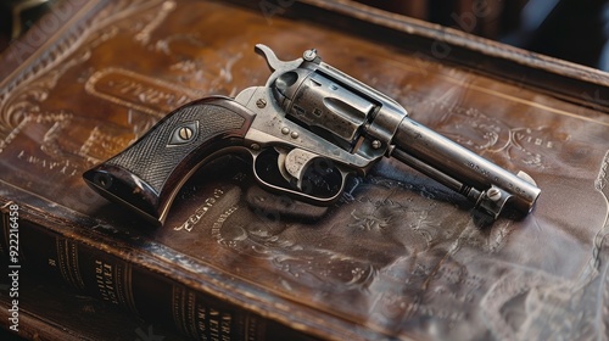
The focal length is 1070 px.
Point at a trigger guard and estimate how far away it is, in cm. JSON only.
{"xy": [288, 188], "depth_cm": 59.5}
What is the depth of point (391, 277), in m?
0.559
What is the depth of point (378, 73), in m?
0.683
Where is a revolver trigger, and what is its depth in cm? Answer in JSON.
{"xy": [297, 165], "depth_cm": 58.2}
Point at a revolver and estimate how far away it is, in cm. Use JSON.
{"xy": [299, 143], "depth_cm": 58.5}
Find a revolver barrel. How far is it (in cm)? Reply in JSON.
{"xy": [463, 169], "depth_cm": 57.2}
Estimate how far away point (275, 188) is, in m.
0.589
